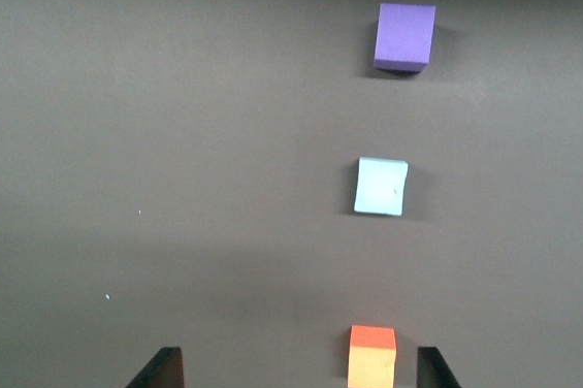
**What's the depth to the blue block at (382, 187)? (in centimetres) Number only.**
50

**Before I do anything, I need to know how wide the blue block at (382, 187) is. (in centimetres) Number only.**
6

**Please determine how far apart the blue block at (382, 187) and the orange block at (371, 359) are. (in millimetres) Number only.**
224

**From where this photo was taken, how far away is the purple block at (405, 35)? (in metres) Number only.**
0.44

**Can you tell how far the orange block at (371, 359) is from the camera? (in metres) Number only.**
0.52

